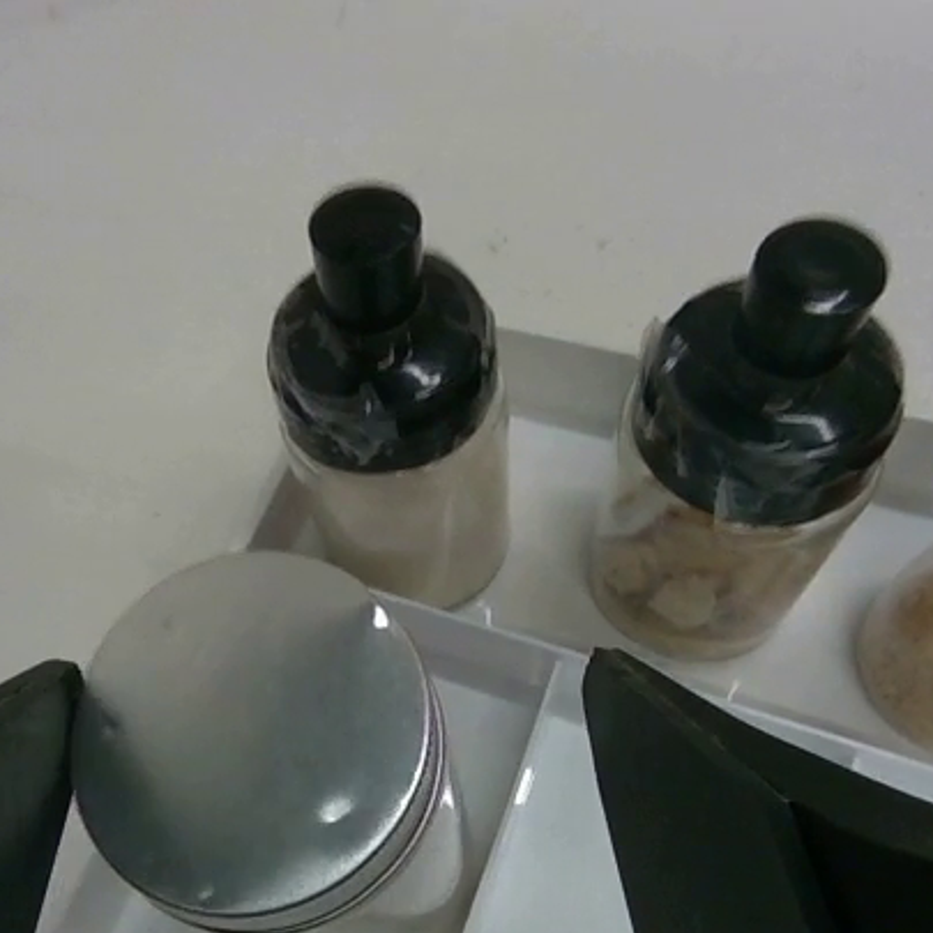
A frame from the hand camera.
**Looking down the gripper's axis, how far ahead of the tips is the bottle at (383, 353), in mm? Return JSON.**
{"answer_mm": 92}

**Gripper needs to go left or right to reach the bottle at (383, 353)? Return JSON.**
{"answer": "right"}

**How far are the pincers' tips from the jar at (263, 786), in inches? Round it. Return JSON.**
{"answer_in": 1}

